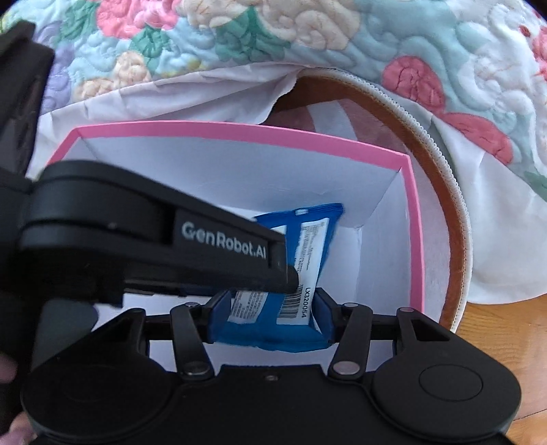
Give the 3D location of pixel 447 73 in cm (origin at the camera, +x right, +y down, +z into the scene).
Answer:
(9.7, -9.0, 9.3)

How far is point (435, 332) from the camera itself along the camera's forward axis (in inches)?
2.77

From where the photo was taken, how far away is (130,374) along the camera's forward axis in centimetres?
4.9

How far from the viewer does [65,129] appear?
208 millimetres

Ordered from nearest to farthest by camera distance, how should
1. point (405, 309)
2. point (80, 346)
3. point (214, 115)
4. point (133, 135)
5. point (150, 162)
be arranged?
point (80, 346)
point (405, 309)
point (133, 135)
point (150, 162)
point (214, 115)

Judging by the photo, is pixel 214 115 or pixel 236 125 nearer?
pixel 236 125

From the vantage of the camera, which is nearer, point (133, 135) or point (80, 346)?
point (80, 346)

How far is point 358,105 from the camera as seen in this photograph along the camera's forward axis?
0.17m

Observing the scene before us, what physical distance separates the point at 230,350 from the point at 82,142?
23.3 centimetres

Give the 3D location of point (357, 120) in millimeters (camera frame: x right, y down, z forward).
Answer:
(73, -98, 190)

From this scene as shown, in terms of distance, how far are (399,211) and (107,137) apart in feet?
0.78

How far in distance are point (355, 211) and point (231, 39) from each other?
0.550 feet

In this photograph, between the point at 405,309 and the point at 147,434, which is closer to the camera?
the point at 147,434

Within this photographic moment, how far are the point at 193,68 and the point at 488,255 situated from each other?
307 millimetres

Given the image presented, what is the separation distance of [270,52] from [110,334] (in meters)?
0.19

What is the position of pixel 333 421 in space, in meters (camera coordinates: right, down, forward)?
(0.013, 0.037, 0.040)

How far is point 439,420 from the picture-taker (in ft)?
0.11

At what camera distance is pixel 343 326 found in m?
0.09

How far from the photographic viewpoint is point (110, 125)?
6.57 inches

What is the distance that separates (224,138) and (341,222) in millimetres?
125

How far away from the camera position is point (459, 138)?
0.12 m

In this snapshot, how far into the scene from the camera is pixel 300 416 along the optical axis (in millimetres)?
43

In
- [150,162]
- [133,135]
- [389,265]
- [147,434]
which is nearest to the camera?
[147,434]
